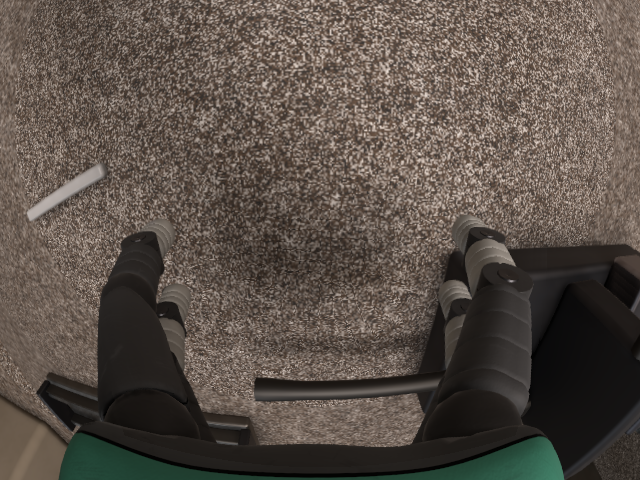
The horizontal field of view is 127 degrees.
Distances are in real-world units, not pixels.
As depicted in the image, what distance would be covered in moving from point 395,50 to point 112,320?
21.0 centimetres

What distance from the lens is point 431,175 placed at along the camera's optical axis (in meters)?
0.20

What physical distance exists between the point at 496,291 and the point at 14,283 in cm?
51.4

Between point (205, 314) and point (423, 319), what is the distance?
0.21 m

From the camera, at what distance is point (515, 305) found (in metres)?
0.06

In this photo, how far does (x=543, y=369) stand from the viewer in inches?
7.82

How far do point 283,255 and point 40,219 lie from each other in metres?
0.27

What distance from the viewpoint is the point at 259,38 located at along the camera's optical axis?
0.16 meters

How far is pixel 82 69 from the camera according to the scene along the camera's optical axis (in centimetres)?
15.3

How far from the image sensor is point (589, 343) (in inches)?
5.81

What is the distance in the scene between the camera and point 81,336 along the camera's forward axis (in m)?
0.27

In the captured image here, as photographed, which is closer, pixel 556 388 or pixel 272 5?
pixel 272 5

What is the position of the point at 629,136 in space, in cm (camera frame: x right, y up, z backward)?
(34.8, 11.7, -17.4)

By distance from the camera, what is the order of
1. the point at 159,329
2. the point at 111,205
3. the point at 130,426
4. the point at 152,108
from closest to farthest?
1. the point at 130,426
2. the point at 159,329
3. the point at 152,108
4. the point at 111,205

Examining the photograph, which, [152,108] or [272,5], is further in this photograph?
[152,108]

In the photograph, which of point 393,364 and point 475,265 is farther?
point 393,364

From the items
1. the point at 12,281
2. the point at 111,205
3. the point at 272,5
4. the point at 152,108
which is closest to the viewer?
the point at 272,5

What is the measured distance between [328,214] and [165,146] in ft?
0.44

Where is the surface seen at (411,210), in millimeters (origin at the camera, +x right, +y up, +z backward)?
(70, 22, -212)

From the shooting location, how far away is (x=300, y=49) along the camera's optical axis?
163mm

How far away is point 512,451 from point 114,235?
0.29 metres

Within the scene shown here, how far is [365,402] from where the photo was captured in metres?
0.31

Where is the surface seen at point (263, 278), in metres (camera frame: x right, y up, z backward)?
(-0.047, -0.032, -0.235)
